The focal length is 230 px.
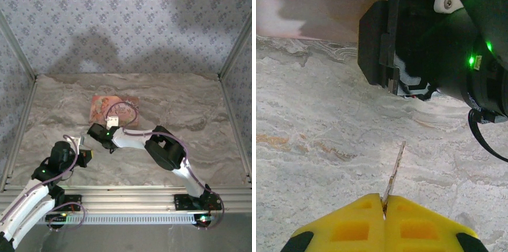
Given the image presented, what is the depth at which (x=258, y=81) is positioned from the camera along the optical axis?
6.80 inches

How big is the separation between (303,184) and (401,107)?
4.62 inches

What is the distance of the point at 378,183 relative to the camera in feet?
0.625

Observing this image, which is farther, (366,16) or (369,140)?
(369,140)

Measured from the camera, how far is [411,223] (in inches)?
2.80

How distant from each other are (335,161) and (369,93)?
0.074 metres

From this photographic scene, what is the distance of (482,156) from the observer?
260 millimetres

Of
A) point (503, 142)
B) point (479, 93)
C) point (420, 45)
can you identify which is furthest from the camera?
point (503, 142)

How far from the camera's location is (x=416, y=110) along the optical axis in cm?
23.7

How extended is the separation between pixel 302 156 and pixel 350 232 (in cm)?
10.9

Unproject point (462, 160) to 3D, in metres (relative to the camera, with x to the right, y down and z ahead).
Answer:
(0.086, 0.037, 0.243)

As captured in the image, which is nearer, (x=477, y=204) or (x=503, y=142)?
(x=477, y=204)

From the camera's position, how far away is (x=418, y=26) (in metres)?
0.135

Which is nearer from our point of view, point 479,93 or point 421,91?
point 479,93

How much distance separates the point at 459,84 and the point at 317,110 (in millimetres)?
115

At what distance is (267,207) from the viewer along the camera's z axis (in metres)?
0.149

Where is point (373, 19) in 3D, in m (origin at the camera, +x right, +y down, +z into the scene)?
(-0.006, -0.069, 0.146)

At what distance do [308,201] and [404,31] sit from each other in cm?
13.0

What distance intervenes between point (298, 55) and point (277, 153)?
0.287 feet

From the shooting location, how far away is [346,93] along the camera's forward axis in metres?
0.205

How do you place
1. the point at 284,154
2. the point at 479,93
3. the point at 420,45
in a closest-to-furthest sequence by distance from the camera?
the point at 479,93
the point at 420,45
the point at 284,154

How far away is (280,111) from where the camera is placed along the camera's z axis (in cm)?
17.3

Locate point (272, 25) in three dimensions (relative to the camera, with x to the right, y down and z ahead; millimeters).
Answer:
(-82, -75, 167)
